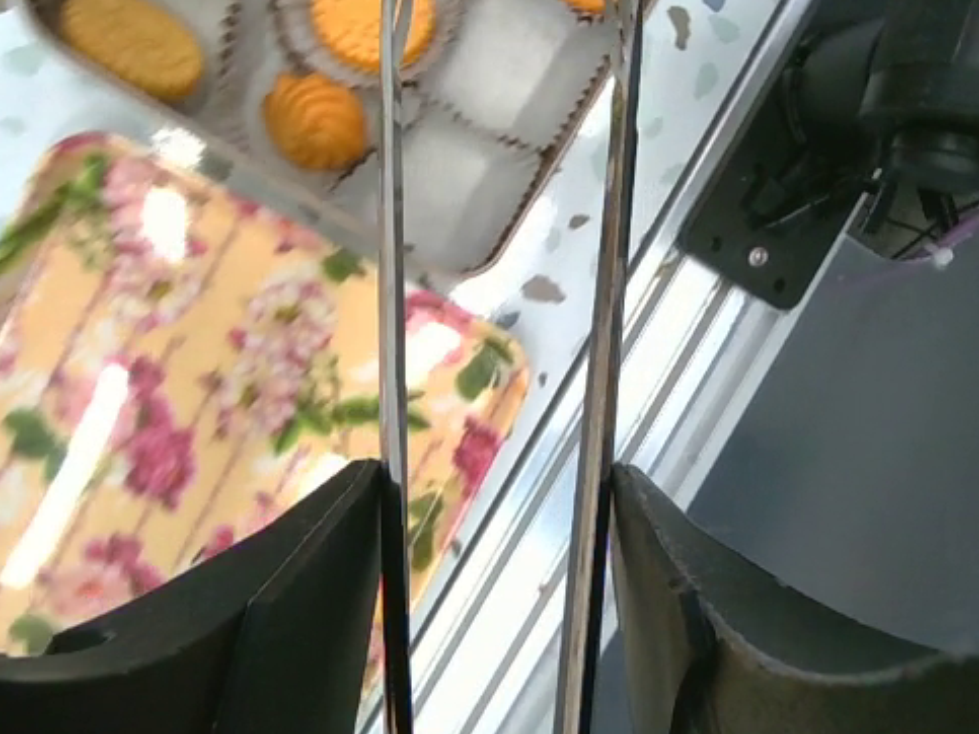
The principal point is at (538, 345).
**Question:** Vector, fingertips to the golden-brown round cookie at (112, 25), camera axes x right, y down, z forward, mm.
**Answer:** (-141, -136, 125)

